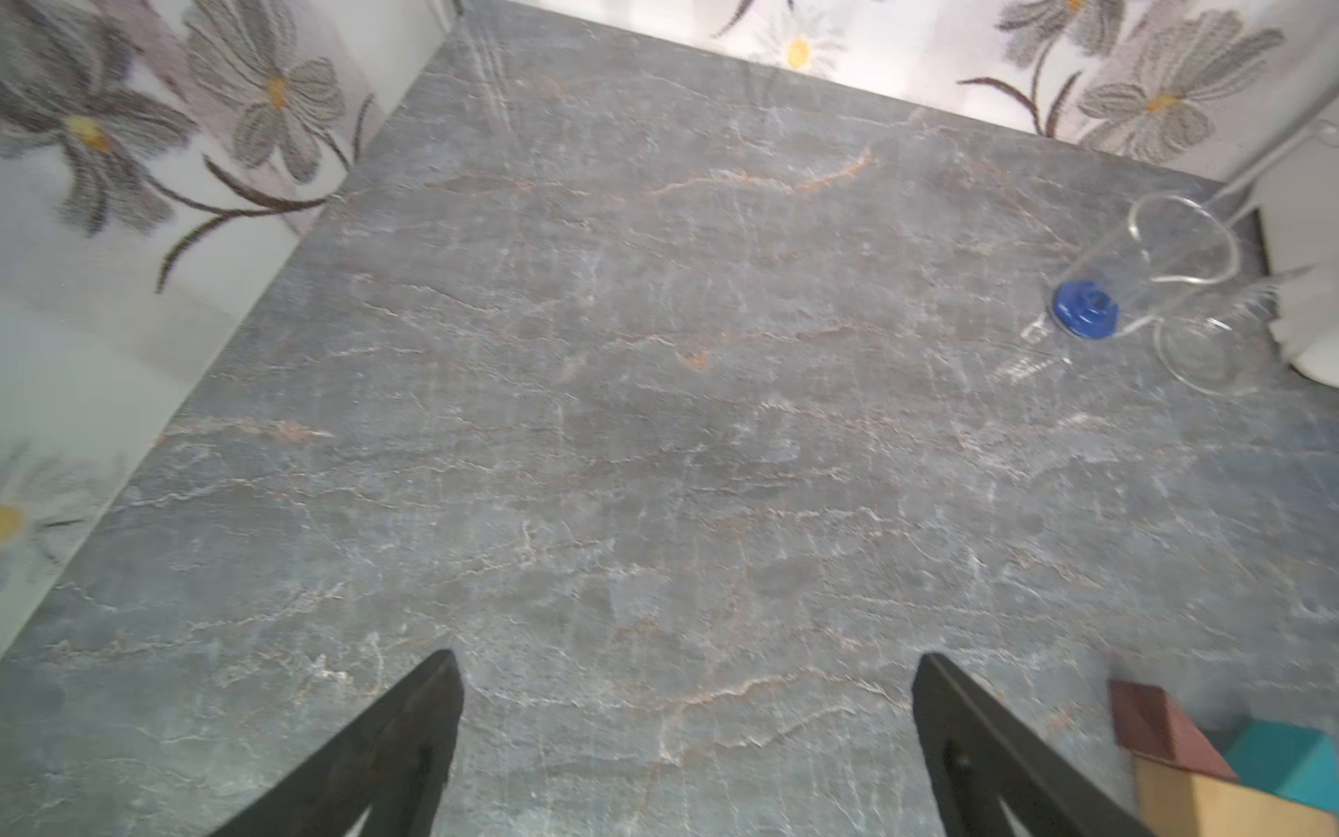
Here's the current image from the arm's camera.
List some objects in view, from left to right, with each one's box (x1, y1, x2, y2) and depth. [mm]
1. clear glass: [1048, 193, 1240, 337], 253 mm
2. brown block: [1110, 680, 1239, 782], 218 mm

